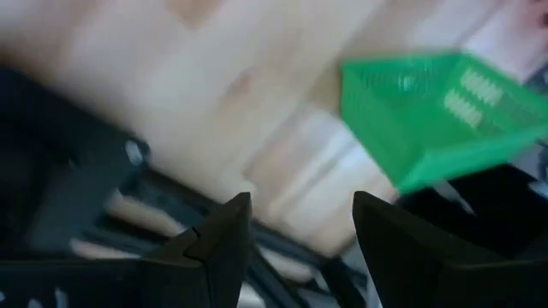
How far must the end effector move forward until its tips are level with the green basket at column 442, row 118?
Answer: 0.183 m in the pointing direction.
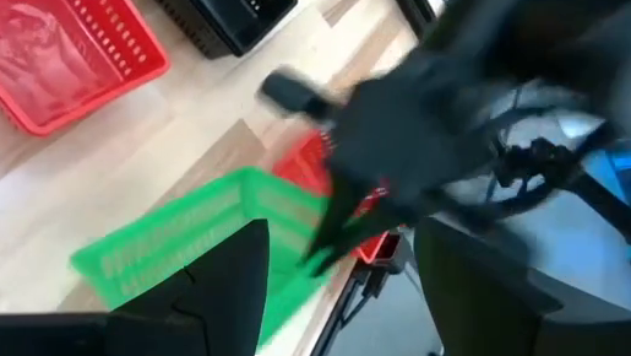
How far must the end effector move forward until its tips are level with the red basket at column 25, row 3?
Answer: 0.231 m in the pointing direction.
